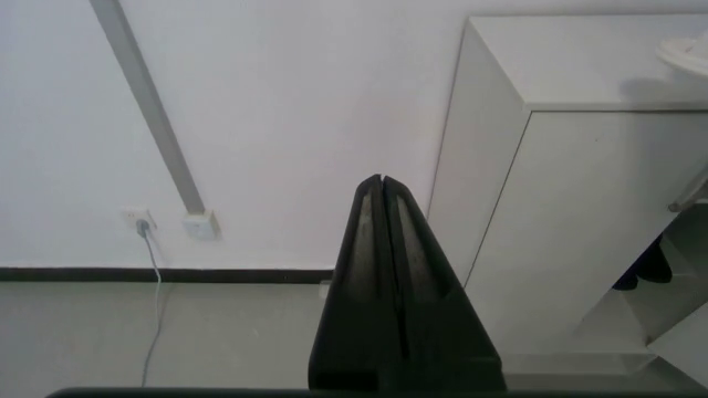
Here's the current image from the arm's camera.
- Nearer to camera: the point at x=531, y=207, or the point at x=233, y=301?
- The point at x=531, y=207.
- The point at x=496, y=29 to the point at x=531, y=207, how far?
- 23.3 cm.
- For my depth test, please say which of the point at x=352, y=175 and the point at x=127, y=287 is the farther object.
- The point at x=127, y=287.
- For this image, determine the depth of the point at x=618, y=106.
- 33.0 cm.
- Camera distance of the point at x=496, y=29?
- 46.4 cm.
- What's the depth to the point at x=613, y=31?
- 45.3 cm.
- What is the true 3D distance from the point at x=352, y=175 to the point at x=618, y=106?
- 47.2 cm.
